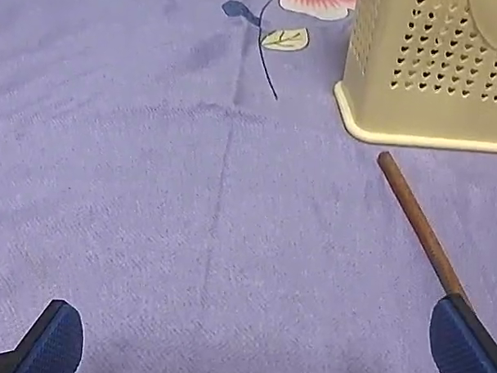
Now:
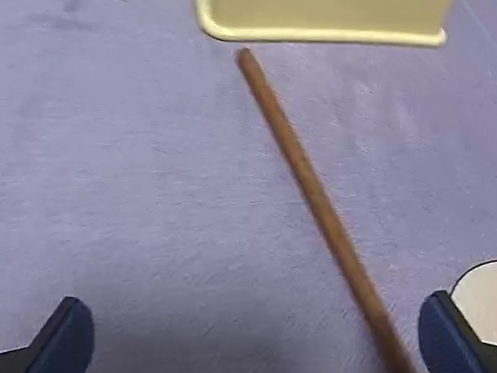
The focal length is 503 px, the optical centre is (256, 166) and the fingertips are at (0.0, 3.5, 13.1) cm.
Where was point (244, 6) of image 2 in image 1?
[385, 116]
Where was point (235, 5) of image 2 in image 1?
[378, 114]
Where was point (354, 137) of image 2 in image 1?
[470, 229]
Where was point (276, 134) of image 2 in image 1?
[412, 222]
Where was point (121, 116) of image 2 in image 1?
[291, 199]
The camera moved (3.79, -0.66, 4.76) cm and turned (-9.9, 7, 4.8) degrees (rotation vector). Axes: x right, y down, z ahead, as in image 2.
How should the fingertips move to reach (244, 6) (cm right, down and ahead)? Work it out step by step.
In image 1: (385, 116)
Lens distortion: small
Without the rotation = (385, 116) rotated by (9.9, -7, -4.8) degrees = (316, 20)
Disparity in x = 316 − 244 = 72 px
Pixels from centre = 316 − 256 = 60 px
Depth = (focal length × move right − pixels from centre × move ahead) / disparity = (503 × 3.79 − 60 × 4.76) / 72 = (1906.37 − 285.6) / 72 = 1620.77 / 72 = 22.5 cm
Right of the camera ≈ -0.6 cm
Down from the camera ≈ -7.4 cm
From the fingertips = (right, down, depth) − fingertips = (-0.6, -7.4, 22.5) − (0.0, 3.5, 13.1) = (-0.6, -10.9, 9.4) cm
Between the fingers? no
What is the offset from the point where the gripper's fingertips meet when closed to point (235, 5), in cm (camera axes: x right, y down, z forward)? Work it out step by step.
In image 1: (378, 114)
Lens distortion: small
Without the rotation = (378, 114) rotated by (9.9, -7, -4.8) degrees = (309, 18)
Disparity in x = 309 − 235 = 74 px
Pixels from centre = 309 − 256 = 53 px
Depth = (focal length × move right − pixels from centre × move ahead) / disparity = (503 × 3.79 − 53 × 4.76) / 74 = (1906.37 − 252.28) / 74 = 1654.09 / 74 = 22.4 cm
Right of the camera ≈ -1.0 cm
Down from the camera ≈ -7.5 cm
From the fingertips = (right, down, depth) − fingertips = (-1.0, -7.5, 22.4) − (0.0, 3.5, 13.1) = (-1.0, -11.0, 9.3) cm
Between the fingers? no
